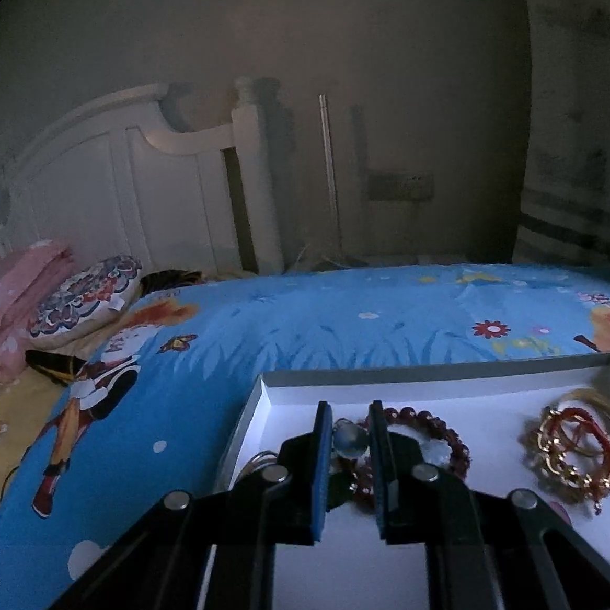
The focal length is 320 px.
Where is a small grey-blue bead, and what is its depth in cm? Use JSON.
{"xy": [349, 441], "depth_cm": 12.4}
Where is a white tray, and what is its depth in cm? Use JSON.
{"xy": [268, 402], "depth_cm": 23.0}
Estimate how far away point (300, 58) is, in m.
0.61
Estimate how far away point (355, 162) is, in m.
0.78
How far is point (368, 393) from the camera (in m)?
0.23
